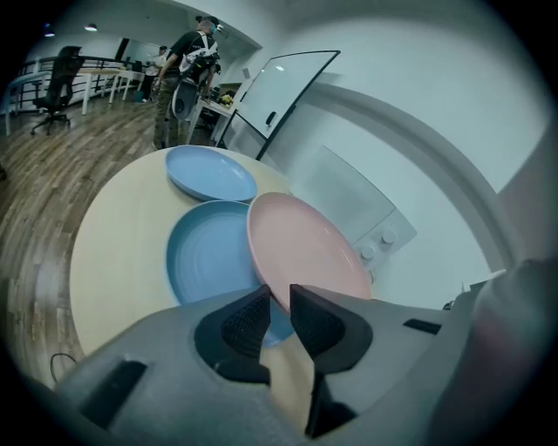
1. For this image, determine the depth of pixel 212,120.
Looks like 231 cm.
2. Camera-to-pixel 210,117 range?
The depth is 222 cm.
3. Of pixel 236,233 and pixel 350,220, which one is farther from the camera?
Pixel 350,220 lies farther out.
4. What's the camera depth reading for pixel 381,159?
Somewhere near 64 cm.
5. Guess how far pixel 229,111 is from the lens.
167 cm from the camera.
